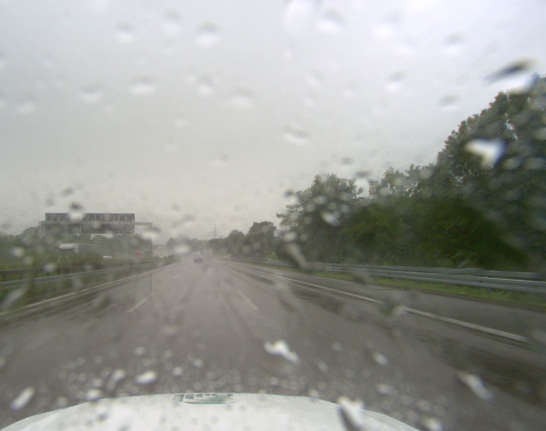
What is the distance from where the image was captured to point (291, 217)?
77.8 m

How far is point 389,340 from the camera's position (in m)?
6.90

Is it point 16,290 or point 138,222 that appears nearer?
point 16,290

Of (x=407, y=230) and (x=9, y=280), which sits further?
(x=407, y=230)

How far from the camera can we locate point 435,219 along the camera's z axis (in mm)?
38576

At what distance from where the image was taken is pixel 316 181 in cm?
6985

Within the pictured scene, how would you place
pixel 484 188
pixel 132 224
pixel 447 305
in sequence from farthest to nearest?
pixel 132 224 → pixel 484 188 → pixel 447 305

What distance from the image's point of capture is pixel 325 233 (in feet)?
201

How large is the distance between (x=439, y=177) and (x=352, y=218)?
2274cm

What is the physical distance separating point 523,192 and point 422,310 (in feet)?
81.4

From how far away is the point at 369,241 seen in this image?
4719 cm

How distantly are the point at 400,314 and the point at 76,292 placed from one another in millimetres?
12724

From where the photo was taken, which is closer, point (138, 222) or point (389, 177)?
point (138, 222)

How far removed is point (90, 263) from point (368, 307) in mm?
18259

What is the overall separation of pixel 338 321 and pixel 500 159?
2503 centimetres

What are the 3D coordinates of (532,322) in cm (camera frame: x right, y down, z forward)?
(531, 230, 886)

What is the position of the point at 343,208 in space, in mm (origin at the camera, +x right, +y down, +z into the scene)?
(9474, -667, 57122)

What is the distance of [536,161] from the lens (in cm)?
2940

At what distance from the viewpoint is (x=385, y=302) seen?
12221mm

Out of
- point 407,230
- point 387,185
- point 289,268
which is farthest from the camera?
point 387,185

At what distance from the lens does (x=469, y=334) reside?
24.9 ft

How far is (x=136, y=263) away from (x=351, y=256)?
1217 inches

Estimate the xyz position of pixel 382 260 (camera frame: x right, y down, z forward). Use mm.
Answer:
(11116, 4964, 42056)
